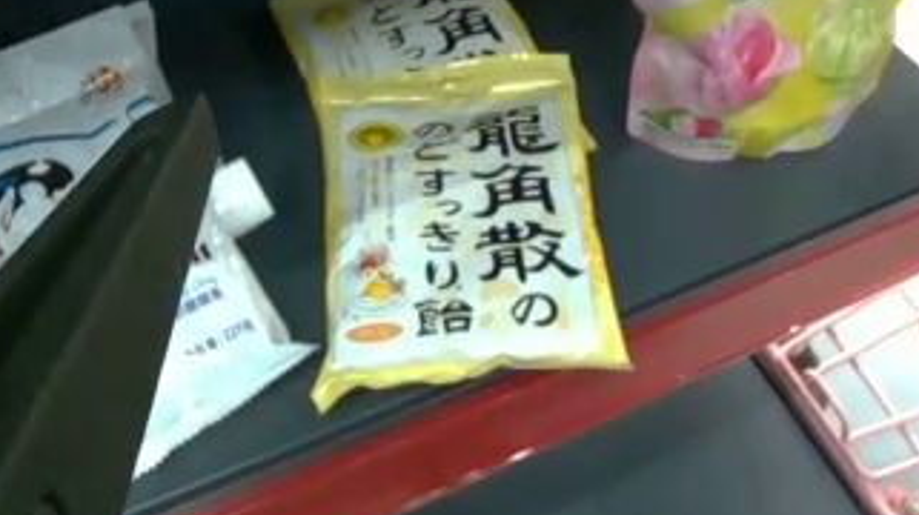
Operator: To tow the cart toward the nearer side edge of the picture, do you pull it right?
Robot: Yes
Operator: Moving the cart which way, left or right, would make it less off-centre in the picture?
Robot: Left
